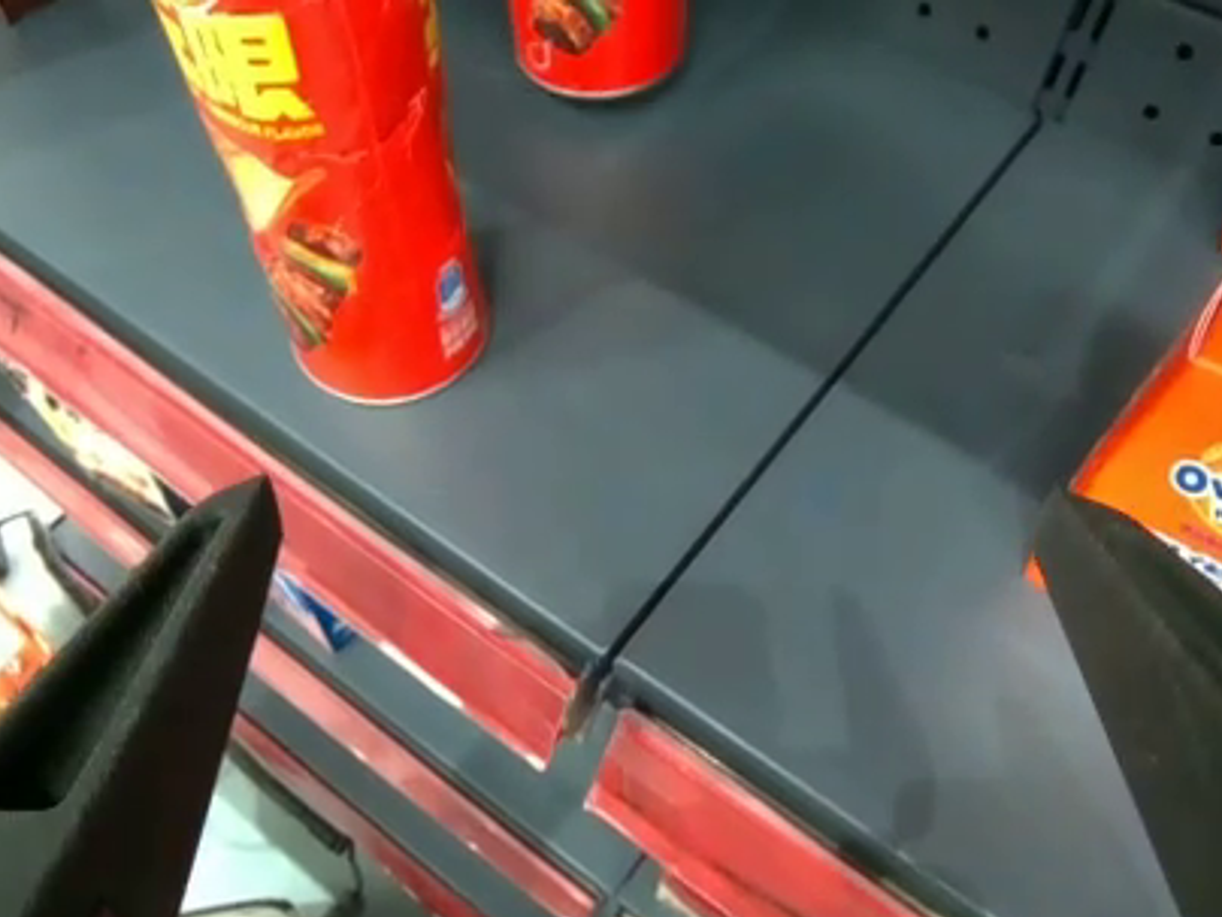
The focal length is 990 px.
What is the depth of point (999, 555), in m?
0.293
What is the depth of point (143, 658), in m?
0.092
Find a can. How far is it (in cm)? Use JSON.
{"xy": [603, 46], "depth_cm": 37.3}
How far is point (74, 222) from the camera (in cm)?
36.1
